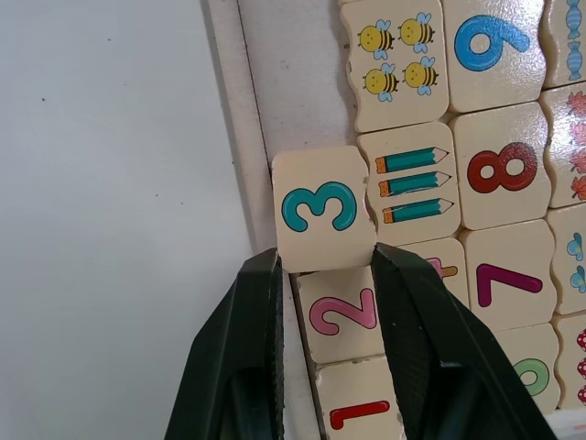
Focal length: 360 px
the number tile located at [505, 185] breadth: 2.6 cm
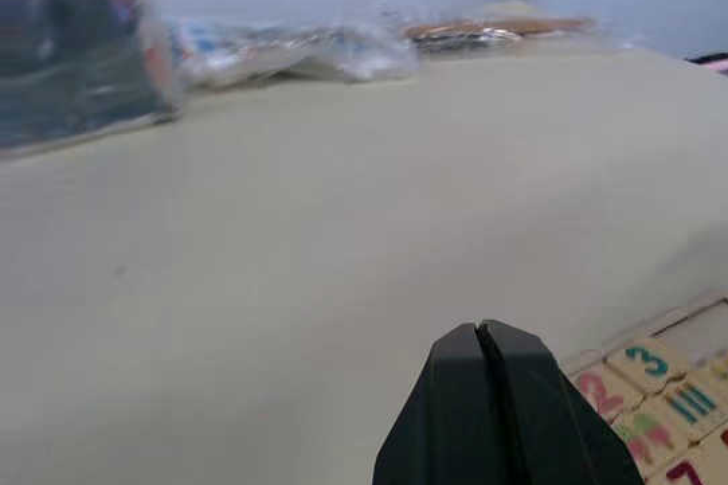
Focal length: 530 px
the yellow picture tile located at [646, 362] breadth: 2.7 cm
